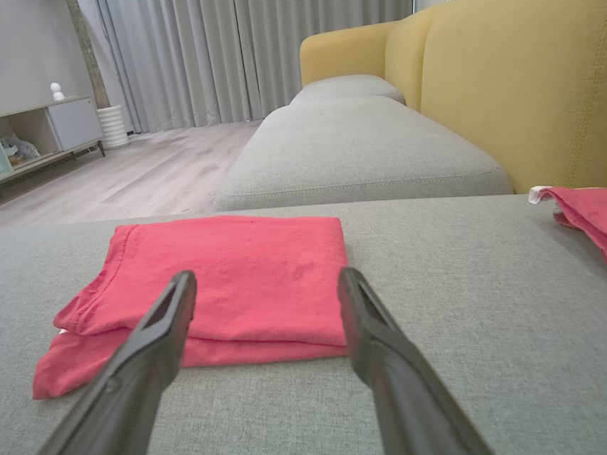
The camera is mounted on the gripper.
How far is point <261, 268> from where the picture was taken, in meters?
0.252 m
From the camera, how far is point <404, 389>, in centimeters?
7.0 cm
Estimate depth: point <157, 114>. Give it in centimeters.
374.2 cm
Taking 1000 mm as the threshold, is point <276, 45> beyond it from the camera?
yes
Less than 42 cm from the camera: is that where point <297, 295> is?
yes
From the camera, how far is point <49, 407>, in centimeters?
19.2 cm
